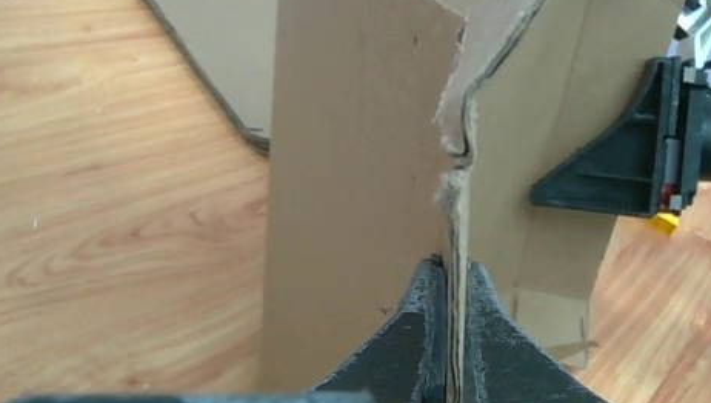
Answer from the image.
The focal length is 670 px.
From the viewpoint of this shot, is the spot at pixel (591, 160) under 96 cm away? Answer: yep
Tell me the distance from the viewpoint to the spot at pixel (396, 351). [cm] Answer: Looks like 9.3 cm.
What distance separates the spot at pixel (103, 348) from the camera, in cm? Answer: The spot at pixel (103, 348) sits about 39.3 cm away.
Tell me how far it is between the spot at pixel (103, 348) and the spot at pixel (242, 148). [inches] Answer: Somewhere around 8.1 in.
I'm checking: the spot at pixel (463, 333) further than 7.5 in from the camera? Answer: nope
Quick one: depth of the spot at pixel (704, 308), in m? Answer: Roughly 0.562 m from the viewpoint.
